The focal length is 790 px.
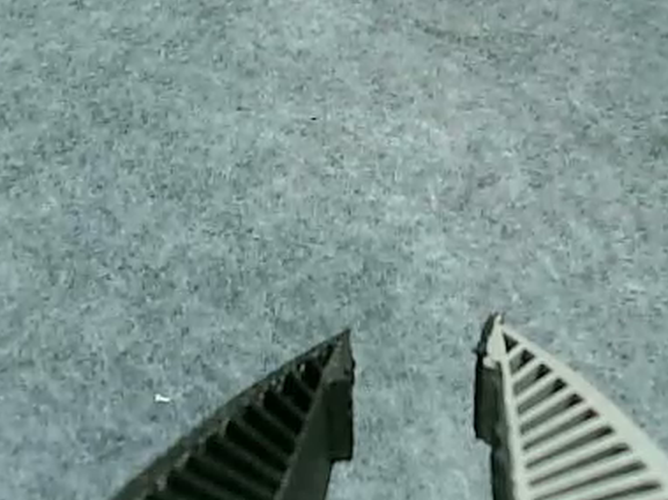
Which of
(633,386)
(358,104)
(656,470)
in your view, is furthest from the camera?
(358,104)

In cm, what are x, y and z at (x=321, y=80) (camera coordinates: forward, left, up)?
(21.1, 0.3, 4.5)

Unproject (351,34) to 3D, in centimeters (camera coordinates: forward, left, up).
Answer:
(21.6, -0.5, 5.9)

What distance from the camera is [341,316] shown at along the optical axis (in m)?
0.180

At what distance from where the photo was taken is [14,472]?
0.566 feet

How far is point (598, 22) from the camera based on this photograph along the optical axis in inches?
8.30

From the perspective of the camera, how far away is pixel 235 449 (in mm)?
104

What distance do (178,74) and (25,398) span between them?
9.1cm

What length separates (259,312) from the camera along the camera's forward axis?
18.3cm

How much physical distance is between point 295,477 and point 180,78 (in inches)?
5.46

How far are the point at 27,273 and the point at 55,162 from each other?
31 mm

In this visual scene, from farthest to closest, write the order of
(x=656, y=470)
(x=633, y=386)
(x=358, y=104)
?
(x=358, y=104)
(x=633, y=386)
(x=656, y=470)

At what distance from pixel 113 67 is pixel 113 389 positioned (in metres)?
0.090

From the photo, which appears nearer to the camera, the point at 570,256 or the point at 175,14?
the point at 570,256

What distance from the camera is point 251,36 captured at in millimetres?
219

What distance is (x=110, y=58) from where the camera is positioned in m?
0.220

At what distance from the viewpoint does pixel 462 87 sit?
205 mm

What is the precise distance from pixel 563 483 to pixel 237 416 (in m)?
0.044

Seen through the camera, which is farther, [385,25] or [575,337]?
[385,25]

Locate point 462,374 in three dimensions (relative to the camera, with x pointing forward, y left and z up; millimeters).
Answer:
(171, -28, -27)

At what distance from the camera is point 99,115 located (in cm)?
21.2

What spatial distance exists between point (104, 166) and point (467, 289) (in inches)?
3.78

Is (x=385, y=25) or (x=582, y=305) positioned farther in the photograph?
(x=385, y=25)
